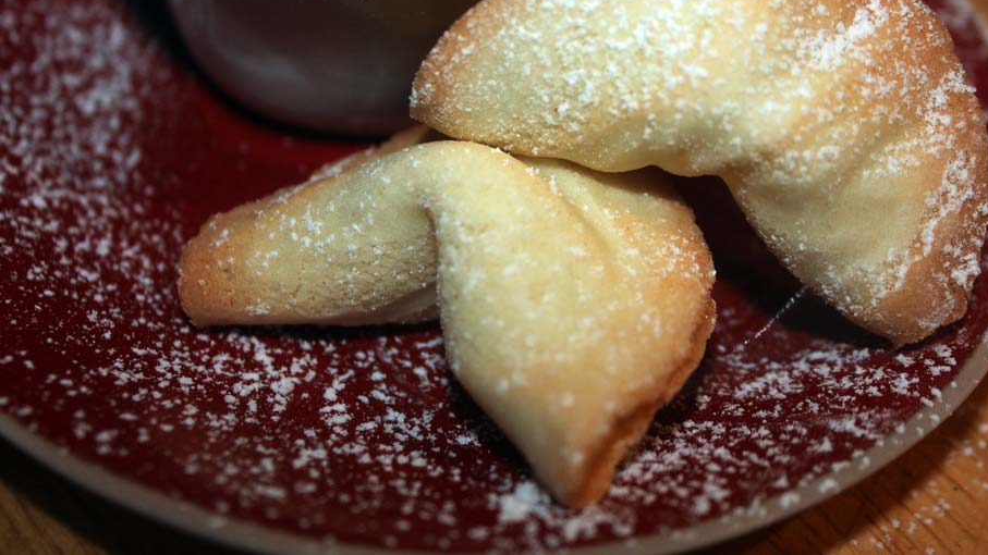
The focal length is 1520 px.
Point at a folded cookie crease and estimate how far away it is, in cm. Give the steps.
Location: (497, 284)
Opposite edges: (214, 219), (702, 341)
Span in pixels = √((702 − 214)² + (341 − 219)²) = 503 px
Actual span ≈ 6.3 cm
Distance from the camera = focal length × actual span / span in pixels = 1520 × 6.3 / 503 = 19.0 cm
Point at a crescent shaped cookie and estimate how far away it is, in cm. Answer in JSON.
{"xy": [739, 87], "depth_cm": 18.6}
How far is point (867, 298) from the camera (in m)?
0.20
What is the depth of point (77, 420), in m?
0.18
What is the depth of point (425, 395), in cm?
20.5
